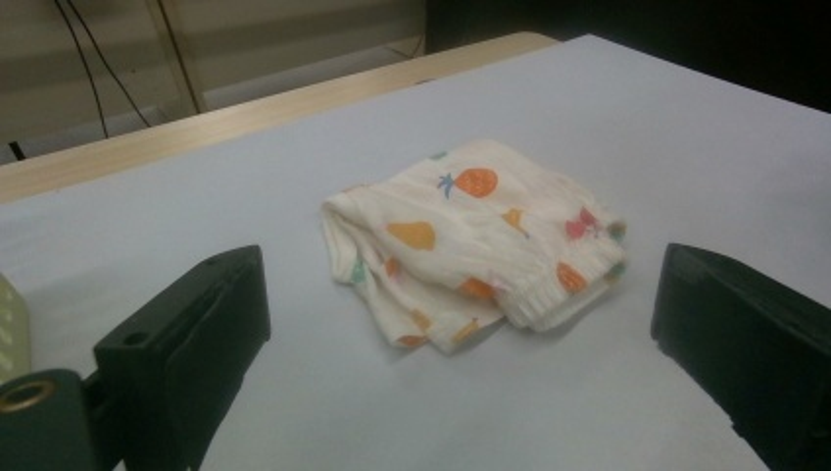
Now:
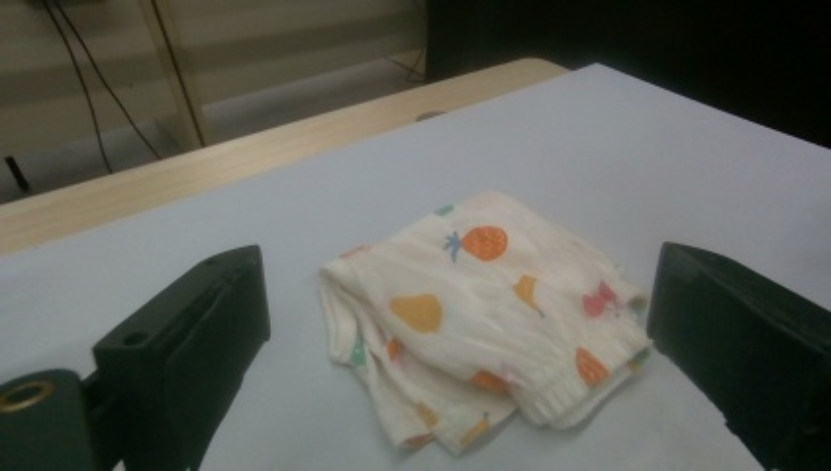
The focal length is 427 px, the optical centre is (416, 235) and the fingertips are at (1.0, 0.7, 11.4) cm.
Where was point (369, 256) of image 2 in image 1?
[369, 191]
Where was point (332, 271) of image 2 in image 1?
[334, 203]
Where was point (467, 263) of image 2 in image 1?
[459, 199]
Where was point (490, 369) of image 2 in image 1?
[478, 276]
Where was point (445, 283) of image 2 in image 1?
[439, 215]
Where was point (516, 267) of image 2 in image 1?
[505, 202]
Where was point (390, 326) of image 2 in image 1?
[388, 246]
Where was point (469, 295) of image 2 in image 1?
[461, 224]
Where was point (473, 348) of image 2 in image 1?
[463, 261]
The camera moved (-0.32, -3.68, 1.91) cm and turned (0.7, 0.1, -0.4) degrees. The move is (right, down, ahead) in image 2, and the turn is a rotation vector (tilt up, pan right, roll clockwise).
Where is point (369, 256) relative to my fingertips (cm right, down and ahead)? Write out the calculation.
Match in image 1: (369, 191)
Lens distortion: small
With the camera's turn undone = (369, 191) rotated by (-0.7, -0.1, 0.4) degrees = (369, 196)
Shift in y = 196 - 256 = -60 px
Pixels from centre = 196 - 235 = -39 px
Depth = (focal length * move down - pixels from centre * move ahead) / shift = (427 * (-3.68) - (-39) * 1.91) / (-60) = (-1571.36 - (-74.49)) / (-60) = -1496.87 / (-60) = 24.9 cm
Right of the camera = (x - centre x) * depth / focal length = (369 - 416) * 24.9 / 427 = -2.7 cm
Down from the camera = (y - centre y) * depth / focal length = (256 - 235) * 24.9 / 427 = 1.2 cm
Offset = (right, down, depth) - fingertips = (-2.7, 1.2, 24.9) - (1.0, 0.7, 11.4) = (-3.7, 0.5, 13.5) cm
Would closing now pinch that exact spot? no
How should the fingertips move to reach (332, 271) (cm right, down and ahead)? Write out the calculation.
Match in image 1: (334, 203)
Lens distortion: small
With the camera's turn undone = (334, 203) rotated by (-0.7, -0.1, 0.4) degrees = (334, 208)
Shift in y = 208 - 271 = -63 px
Pixels from centre = 208 - 235 = -27 px
Depth = (focal length * move down - pixels from centre * move ahead) / shift = (427 * (-3.68) - (-27) * 1.91) / (-63) = (-1571.36 - (-51.57)) / (-63) = -1519.79 / (-63) = 24.1 cm
Right of the camera = (x - centre x) * depth / focal length = (332 - 416) * 24.1 / 427 = -4.7 cm
Down from the camera = (y - centre y) * depth / focal length = (271 - 235) * 24.1 / 427 = 2.0 cm
Offset = (right, down, depth) - fingertips = (-4.7, 2.0, 24.1) - (1.0, 0.7, 11.4) = (-5.7, 1.3, 12.7) cm
Would closing now pinch that exact spot? no
